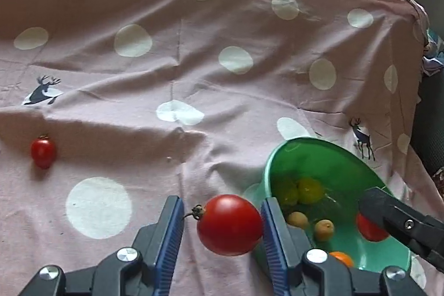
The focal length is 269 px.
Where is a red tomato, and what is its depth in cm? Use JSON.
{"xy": [230, 224], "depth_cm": 10.4}
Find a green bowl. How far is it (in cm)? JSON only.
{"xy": [316, 153], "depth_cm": 33.1}
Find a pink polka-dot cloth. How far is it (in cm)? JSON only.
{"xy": [146, 79], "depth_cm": 38.1}
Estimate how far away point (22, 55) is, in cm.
32.8
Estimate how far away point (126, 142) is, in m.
0.279
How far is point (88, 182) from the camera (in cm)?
24.9
